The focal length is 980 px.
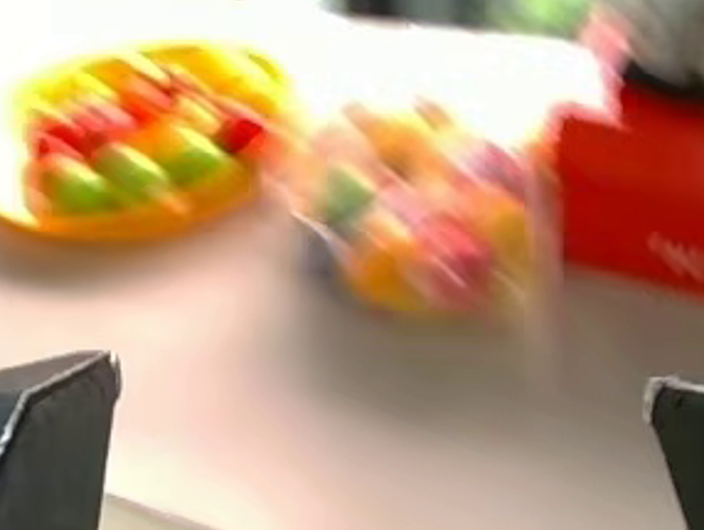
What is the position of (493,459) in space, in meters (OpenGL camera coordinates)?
(0.052, -0.072, -0.354)

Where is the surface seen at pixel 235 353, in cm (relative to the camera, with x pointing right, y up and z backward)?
(-5.0, -3.8, -41.2)

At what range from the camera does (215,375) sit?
0.403 metres

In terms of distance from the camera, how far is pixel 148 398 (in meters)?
0.398

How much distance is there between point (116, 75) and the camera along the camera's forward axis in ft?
1.852

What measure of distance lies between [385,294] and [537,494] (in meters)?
0.115

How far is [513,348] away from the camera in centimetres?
39.4

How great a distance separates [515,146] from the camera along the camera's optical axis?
45.5 cm

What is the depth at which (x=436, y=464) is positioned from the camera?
1.163 feet

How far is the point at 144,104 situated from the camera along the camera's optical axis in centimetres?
52.8

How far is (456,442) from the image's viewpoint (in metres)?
0.362

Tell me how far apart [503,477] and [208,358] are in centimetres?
13.8

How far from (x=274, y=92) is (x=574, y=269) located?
0.200 metres

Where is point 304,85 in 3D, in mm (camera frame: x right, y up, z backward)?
(-27, 101, -560)

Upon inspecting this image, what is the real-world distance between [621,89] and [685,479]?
1.049ft

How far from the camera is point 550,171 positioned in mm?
414
